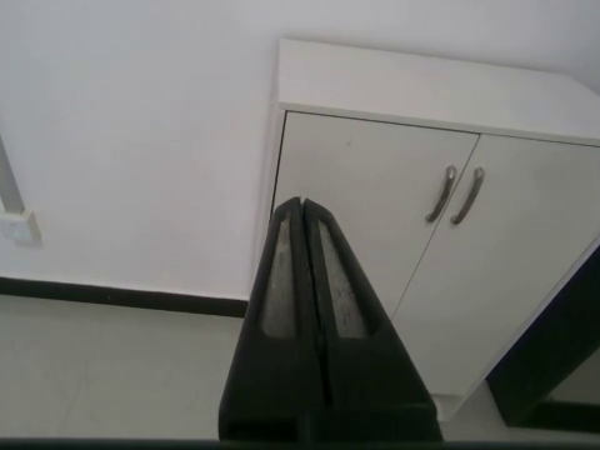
Query: Point x=89, y=308 — depth?
[A] 1.78 m [B] 0.91 m
Result: [B]
Query: does the cabinet at x=458, y=238 exceed 0.8 m in distance from the camera
[A] Yes [B] No
Result: [B]
Query: At what distance from the camera does point x=473, y=275 appear?
[A] 0.30 m [B] 0.58 m
Result: [B]
Query: Camera distance of point x=54, y=371?
[A] 0.14 m [B] 0.79 m [C] 0.25 m [D] 0.44 m
Result: [B]
Query: Work out how far point x=54, y=371 is from the cabinet at x=458, y=238.
[A] 0.80 m [B] 0.15 m [C] 0.46 m [D] 0.27 m
Result: [A]
Query: depth check: point x=273, y=49 vs point x=540, y=371, which is farther
[A] point x=273, y=49 [B] point x=540, y=371
Result: [B]
Query: Checking: how far is point x=379, y=51 from my camera right now?
[A] 0.92 m [B] 1.44 m [C] 2.24 m [D] 0.59 m
Result: [D]
Query: Where along the depth axis is point x=18, y=129, counting from the camera?
[A] 0.31 m [B] 0.07 m [C] 0.65 m [D] 0.15 m
Result: [C]
